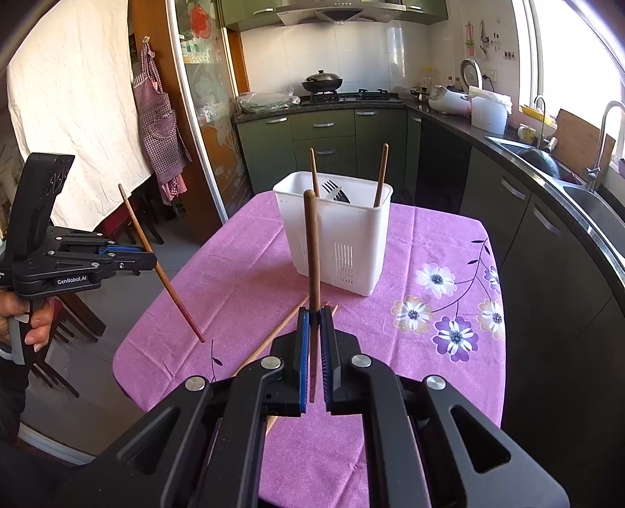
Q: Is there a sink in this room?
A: Yes, on the right.
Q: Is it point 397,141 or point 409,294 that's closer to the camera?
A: point 409,294
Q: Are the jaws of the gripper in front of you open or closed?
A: The jaws are closed around a brown stick.
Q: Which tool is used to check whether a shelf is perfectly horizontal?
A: A spirit level.
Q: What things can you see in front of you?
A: I can see a table with a purple flowered cloth, a white plastic container, a fork, several wooden sticks, a stove with a pan, a sink, green cabinets, a hanging apron and another gripper held in a hand.
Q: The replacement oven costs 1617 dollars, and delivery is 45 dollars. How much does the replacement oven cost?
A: The replacement oven costs 1617 dollars.
